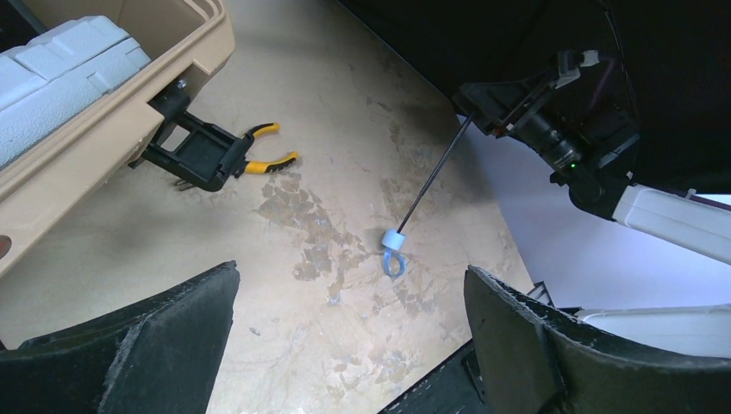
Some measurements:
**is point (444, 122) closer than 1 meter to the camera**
yes

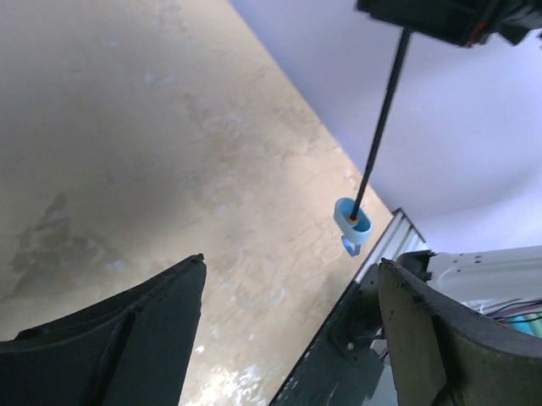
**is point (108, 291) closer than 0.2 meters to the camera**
no

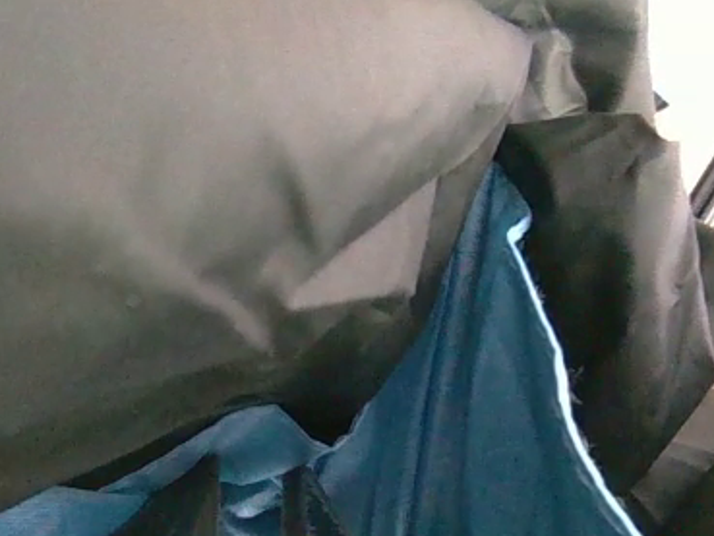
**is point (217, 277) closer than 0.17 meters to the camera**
yes

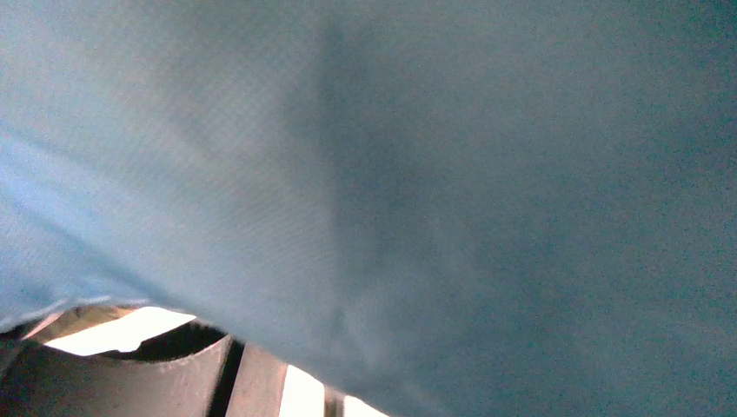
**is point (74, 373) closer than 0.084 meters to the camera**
yes

